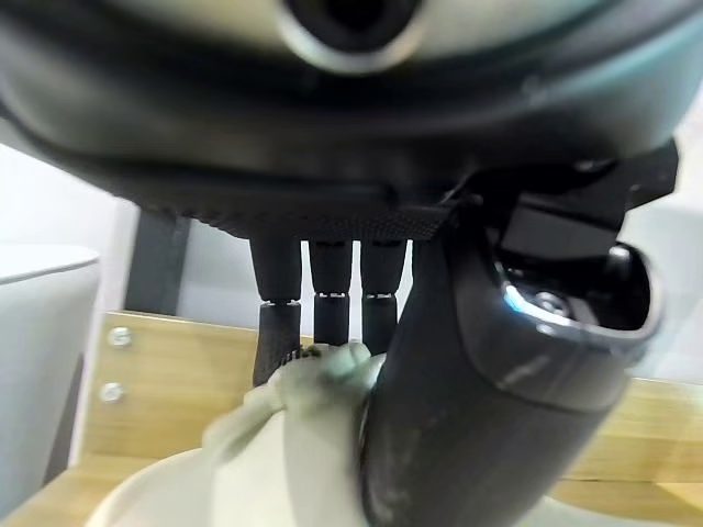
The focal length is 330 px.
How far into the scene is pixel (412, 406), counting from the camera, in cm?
6.9 cm

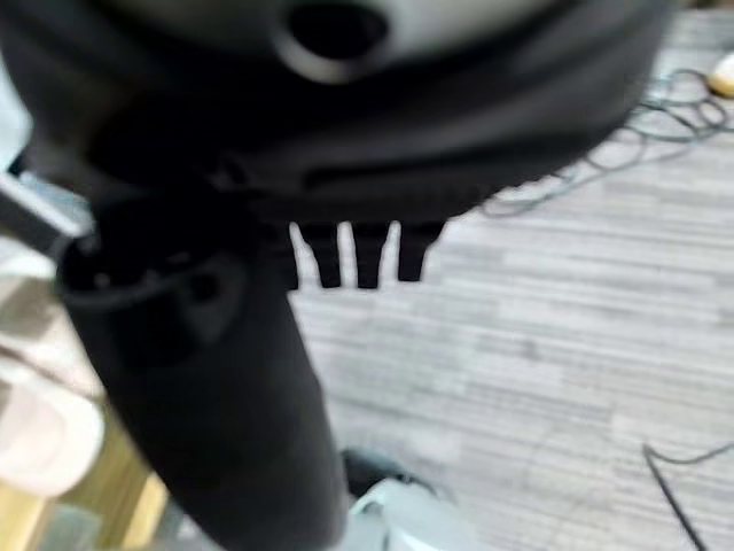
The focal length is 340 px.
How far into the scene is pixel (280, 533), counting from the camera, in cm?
8.0 cm

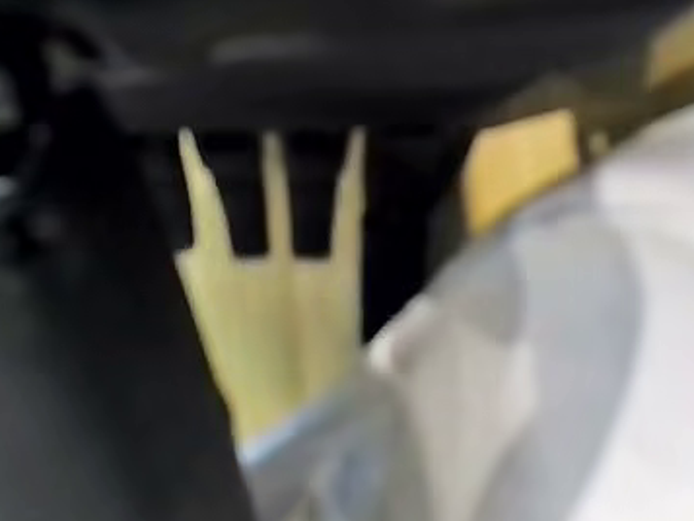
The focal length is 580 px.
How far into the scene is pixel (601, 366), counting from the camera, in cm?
9.9 cm

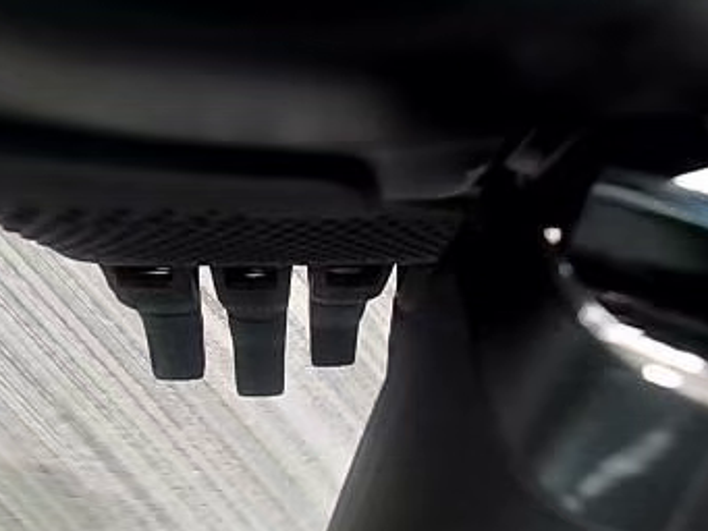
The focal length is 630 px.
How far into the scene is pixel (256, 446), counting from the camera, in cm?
50.3 cm

